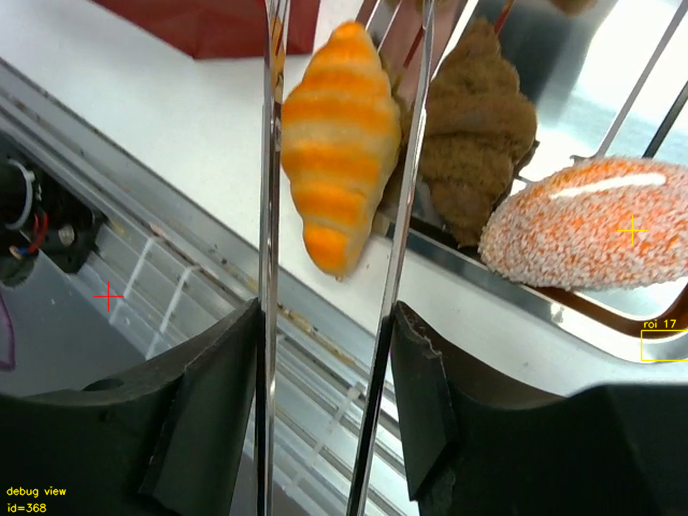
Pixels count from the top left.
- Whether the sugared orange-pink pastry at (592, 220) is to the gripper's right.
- Yes
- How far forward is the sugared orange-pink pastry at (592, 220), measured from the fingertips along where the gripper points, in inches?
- 2.0 inches
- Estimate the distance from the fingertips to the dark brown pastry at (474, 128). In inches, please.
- 4.9 inches
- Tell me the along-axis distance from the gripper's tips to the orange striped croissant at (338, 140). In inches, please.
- 4.7 inches
